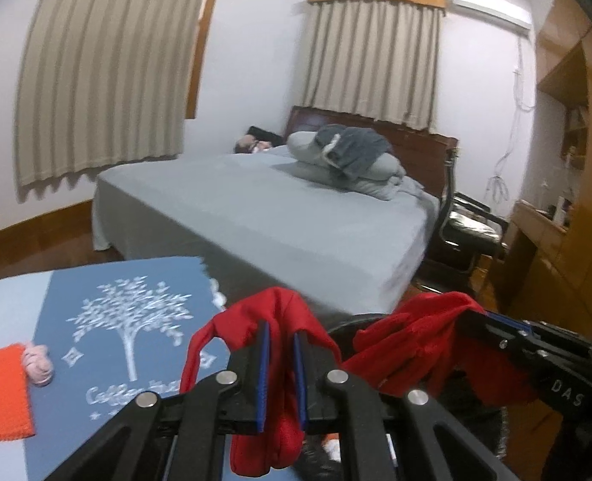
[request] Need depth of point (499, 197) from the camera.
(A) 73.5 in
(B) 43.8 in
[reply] (A)
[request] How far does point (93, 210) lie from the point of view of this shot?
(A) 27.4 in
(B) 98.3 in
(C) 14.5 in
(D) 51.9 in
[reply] (D)
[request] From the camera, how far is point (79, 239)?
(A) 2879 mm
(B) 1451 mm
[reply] (B)
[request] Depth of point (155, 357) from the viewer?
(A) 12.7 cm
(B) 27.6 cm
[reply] (B)
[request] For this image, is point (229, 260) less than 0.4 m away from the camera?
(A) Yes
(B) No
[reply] (B)
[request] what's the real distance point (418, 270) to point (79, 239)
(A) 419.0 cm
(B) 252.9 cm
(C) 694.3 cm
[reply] (B)
